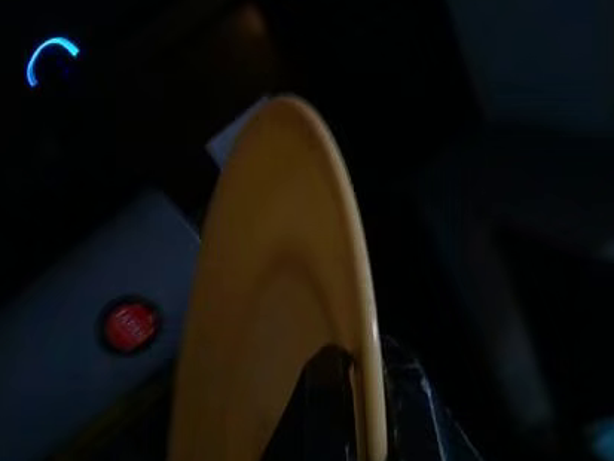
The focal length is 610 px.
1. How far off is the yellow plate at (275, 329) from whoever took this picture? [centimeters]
About 17.1 cm.
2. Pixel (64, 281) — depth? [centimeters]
Depth: 43.4 cm.
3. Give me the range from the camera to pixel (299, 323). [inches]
It's about 6.1 in away.
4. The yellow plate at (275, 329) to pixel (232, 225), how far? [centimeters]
The distance is about 4.5 cm.
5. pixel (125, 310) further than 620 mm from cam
no
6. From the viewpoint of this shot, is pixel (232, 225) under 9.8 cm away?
no
